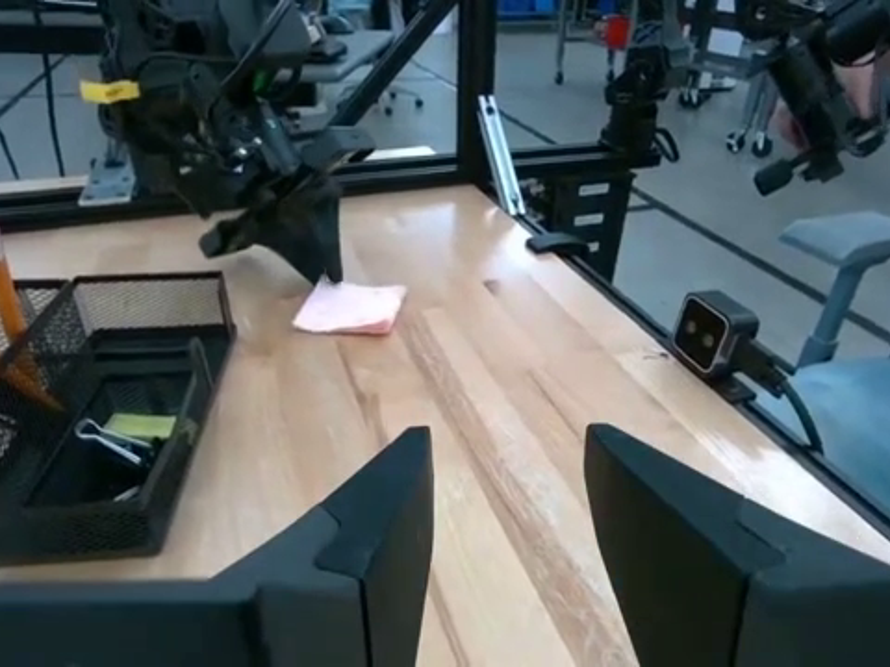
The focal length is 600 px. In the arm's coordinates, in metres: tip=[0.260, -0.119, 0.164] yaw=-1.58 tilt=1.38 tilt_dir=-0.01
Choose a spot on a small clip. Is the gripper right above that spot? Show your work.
Small clip: at (102, 440)
Spot straight below the gripper: below the picture
Offset right in the picture ≈ -0.187 m
Offset up in the picture ≈ 0.154 m
Picture right, in the arm's axes = (cos(yaw), sin(yaw)) = (cos(-1.58), sin(-1.58)) = (-0.009, -1.000)
Picture up, in the arm's axes = (-sin(yaw), cos(yaw)) = (1.000, -0.009)
Move = offset right × picture right + offset up × picture up = -0.187 × (-0.009, -1.000) + 0.154 × (1.000, -0.009) = (0.156, 0.186) m
Target = tip + move = (0.260, -0.119) + (0.156, 0.186) = (0.416, 0.067) m
Length of the move = √(0.156² + 0.186²) = 0.243 m
Lined up (within 0.02 m)? 0.243 ≥ 0.02, so no
